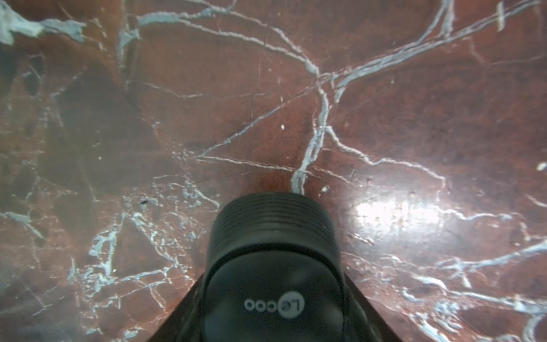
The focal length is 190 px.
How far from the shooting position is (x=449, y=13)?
0.076 m

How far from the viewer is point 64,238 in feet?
0.441

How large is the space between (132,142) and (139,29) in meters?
0.055

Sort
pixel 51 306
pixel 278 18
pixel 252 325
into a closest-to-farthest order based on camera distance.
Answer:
pixel 252 325 → pixel 278 18 → pixel 51 306

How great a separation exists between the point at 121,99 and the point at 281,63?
0.295 ft

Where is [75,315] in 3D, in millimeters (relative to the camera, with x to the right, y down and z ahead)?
(-155, 106, 149)

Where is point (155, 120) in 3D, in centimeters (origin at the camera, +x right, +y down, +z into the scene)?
(-6.4, -2.6, 10.5)

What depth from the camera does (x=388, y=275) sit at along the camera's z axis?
10.3 centimetres

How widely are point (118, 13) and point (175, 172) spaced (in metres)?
0.079

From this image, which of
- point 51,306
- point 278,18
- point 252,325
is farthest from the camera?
point 51,306

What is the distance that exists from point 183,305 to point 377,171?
97mm

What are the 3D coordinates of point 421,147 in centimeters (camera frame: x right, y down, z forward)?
(6.8, -1.0, 8.7)

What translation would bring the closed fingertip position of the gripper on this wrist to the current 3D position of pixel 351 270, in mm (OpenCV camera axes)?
(43, 1, 10)

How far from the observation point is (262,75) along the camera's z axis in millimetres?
92

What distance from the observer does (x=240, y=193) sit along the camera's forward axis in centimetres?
10.6

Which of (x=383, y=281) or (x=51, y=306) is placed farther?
(x=51, y=306)

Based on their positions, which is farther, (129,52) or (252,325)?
(129,52)

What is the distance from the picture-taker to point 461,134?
0.084 meters

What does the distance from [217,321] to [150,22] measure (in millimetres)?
128

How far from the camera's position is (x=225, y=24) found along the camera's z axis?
0.090m

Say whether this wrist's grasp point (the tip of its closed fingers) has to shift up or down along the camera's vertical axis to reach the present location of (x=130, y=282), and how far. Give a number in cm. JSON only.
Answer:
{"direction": "down", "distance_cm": 2.3}

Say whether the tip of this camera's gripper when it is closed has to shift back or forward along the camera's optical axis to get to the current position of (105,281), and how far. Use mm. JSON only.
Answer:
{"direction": "forward", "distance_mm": 41}

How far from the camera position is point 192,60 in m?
0.095

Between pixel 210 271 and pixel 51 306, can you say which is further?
pixel 51 306

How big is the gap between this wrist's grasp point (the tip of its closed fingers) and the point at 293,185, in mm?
45

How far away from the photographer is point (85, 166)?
4.68 inches

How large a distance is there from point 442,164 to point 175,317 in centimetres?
12.3
